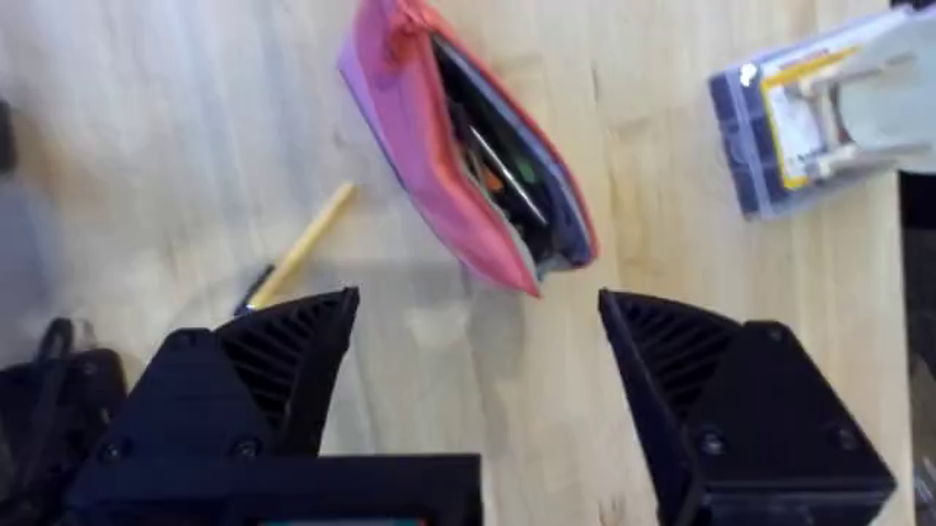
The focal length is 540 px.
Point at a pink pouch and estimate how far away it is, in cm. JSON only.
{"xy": [401, 31], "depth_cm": 29.8}
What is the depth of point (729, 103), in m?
0.446
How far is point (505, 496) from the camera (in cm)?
45.0
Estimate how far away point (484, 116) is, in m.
0.345
